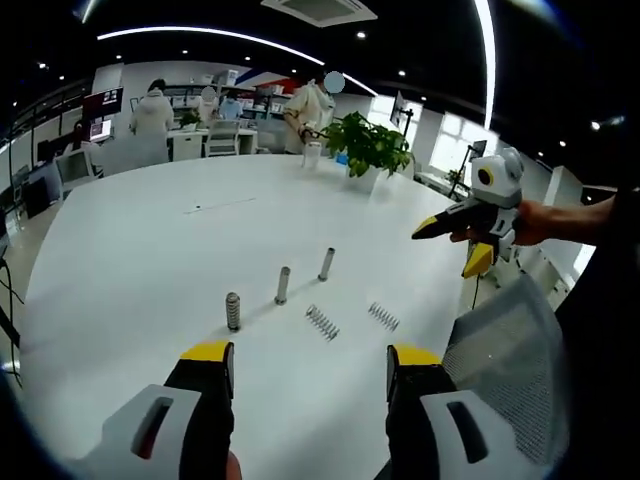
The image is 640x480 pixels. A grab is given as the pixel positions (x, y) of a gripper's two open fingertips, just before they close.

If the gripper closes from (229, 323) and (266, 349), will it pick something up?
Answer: No

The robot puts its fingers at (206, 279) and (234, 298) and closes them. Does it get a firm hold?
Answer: No

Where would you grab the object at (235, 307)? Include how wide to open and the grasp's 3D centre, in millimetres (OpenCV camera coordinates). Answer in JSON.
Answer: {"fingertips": [[218, 316], [249, 314]], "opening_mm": 36, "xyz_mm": [-90, 74, 217]}

